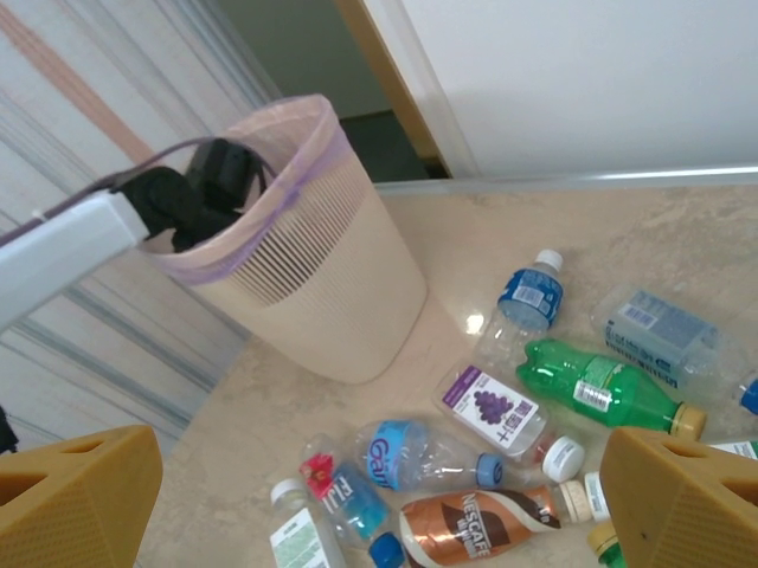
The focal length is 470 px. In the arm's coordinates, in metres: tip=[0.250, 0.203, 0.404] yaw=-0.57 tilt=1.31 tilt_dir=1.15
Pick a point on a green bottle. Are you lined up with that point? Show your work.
Green bottle: pixel (614, 393)
Spot straight below the gripper: below the image
Error right in the image ≈ 0.053 m
Error up in the image ≈ 0.181 m
Image right, in the arm's axes = (cos(yaw), sin(yaw)) = (cos(-0.57), sin(-0.57)) = (0.842, -0.540)
Image up, in the arm's axes = (-sin(yaw), cos(yaw)) = (0.540, 0.842)
Move = error right * image right + error up * image up = 0.053 * (0.842, -0.540) + 0.181 * (0.540, 0.842) = (0.142, 0.124) m
New position = tip + move = (0.250, 0.203) + (0.142, 0.124) = (0.392, 0.327) m
Distance to move = sqrt(0.142^2 + 0.124^2) = 0.189 m
Lined up (within 0.02 m)? 0.189 >= 0.02, so no
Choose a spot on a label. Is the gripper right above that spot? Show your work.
Label: pixel (490, 407)
Spot straight below the gripper: below the image
Error right in the image ≈ -0.061 m
Error up in the image ≈ 0.209 m
Image right, in the arm's axes = (cos(yaw), sin(yaw)) = (cos(-0.57), sin(-0.57)) = (0.842, -0.540)
Image up, in the arm's axes = (-sin(yaw), cos(yaw)) = (0.540, 0.842)
Move = error right * image right + error up * image up = -0.061 * (0.842, -0.540) + 0.209 * (0.540, 0.842) = (0.061, 0.209) m
New position = tip + move = (0.250, 0.203) + (0.061, 0.209) = (0.311, 0.412) m
Distance to move = sqrt(0.061^2 + 0.209^2) = 0.218 m
Lined up (within 0.02 m)? 0.218 >= 0.02, so no
